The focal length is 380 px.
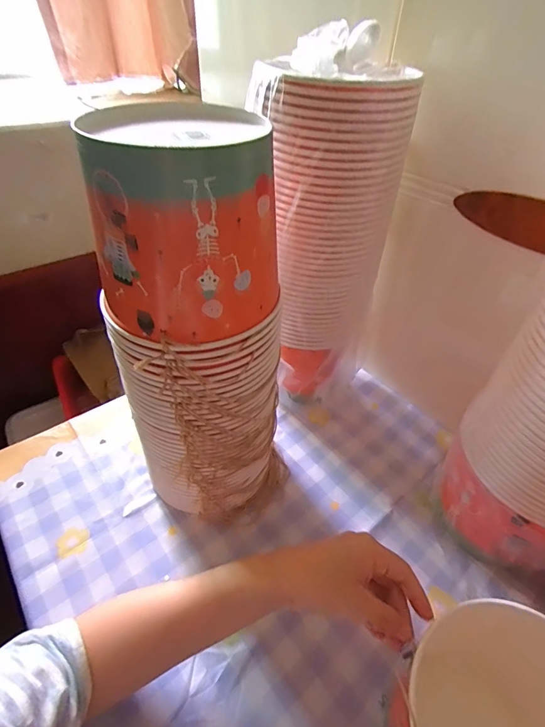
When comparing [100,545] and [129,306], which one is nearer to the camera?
[129,306]

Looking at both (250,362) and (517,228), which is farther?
(517,228)

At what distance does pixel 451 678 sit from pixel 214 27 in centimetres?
208.4

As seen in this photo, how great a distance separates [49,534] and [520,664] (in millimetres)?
494

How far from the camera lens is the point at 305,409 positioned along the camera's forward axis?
60.5 centimetres

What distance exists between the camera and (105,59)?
4.048 feet

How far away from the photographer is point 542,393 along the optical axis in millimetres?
307

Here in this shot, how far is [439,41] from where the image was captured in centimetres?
48.1

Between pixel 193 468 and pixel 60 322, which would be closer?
pixel 193 468

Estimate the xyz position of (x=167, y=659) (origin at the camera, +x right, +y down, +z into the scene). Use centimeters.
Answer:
(-8.7, 24.5, 31.2)

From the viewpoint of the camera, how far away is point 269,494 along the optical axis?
50.6cm

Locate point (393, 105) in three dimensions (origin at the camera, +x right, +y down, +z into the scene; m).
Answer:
(0.110, -0.234, 0.341)

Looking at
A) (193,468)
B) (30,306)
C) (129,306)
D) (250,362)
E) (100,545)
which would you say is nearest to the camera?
(129,306)

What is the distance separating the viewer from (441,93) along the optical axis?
50.5cm

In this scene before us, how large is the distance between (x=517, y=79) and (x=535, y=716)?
0.69 m

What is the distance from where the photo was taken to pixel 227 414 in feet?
1.18

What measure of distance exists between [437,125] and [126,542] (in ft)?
2.21

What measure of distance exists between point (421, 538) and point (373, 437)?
15.4 cm

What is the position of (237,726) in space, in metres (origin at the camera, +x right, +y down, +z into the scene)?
(-0.031, 0.327, 0.340)

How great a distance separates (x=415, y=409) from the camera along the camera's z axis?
0.65 metres

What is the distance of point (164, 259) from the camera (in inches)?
9.85

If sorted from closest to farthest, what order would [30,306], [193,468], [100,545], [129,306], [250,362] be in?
1. [129,306]
2. [250,362]
3. [193,468]
4. [100,545]
5. [30,306]

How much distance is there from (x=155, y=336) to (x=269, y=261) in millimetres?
106
